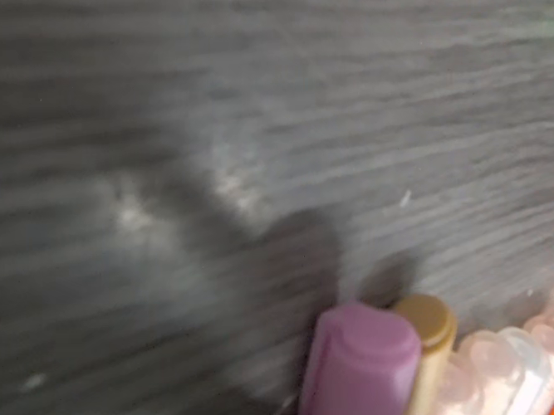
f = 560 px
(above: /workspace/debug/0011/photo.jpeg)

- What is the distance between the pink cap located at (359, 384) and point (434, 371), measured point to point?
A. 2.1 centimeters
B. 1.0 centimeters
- A
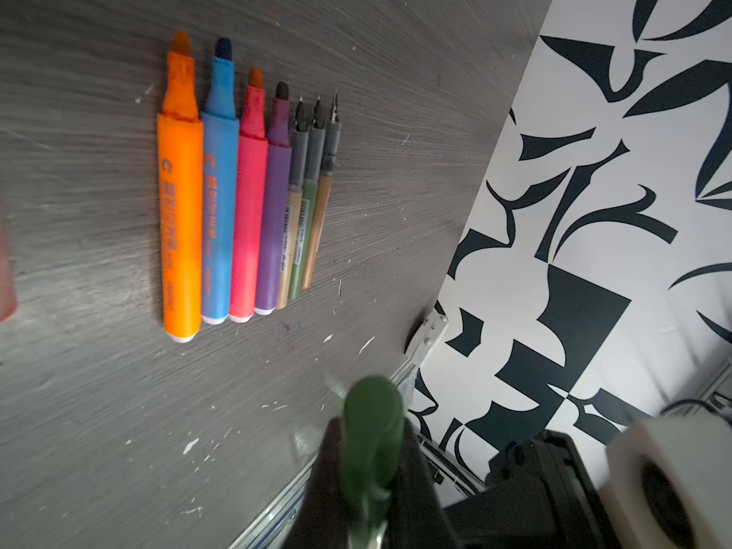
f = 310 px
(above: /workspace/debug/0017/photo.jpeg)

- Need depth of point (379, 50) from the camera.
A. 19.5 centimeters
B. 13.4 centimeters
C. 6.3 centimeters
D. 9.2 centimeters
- A
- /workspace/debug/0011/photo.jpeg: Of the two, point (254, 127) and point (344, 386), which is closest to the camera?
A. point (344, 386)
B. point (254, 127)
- B
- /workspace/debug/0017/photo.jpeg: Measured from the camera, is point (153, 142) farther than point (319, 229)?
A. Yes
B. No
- B
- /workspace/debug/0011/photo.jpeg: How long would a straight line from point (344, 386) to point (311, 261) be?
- 1.7 centimeters
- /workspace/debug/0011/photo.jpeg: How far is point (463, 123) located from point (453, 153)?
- 0.5 centimeters
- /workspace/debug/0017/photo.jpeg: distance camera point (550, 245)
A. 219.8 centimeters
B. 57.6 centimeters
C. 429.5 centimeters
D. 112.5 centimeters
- B
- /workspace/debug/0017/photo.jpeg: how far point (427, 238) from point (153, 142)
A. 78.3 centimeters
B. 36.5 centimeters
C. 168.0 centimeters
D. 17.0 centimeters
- B
